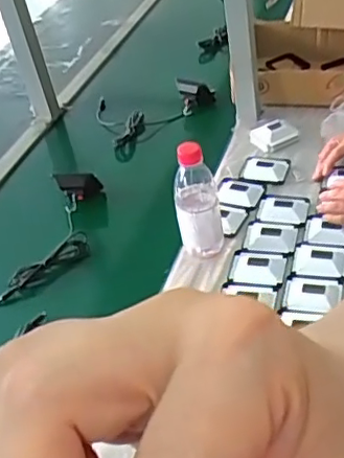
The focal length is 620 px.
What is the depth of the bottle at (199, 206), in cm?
88.9
